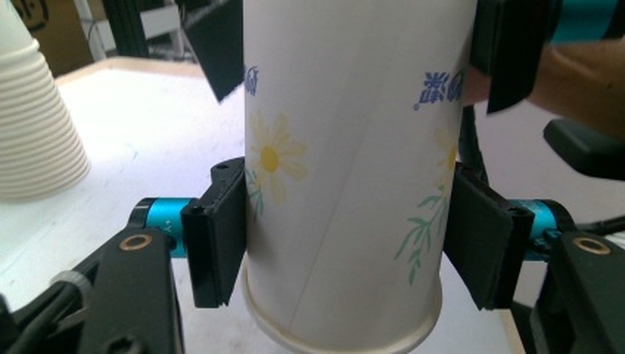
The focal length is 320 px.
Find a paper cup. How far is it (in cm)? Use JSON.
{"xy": [357, 62], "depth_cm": 6.1}
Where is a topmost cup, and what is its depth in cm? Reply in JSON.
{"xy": [16, 39], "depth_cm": 21.2}
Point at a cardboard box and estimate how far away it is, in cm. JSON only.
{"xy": [50, 18], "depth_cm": 196.9}
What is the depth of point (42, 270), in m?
0.198
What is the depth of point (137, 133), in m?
0.339
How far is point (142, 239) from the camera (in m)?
0.067
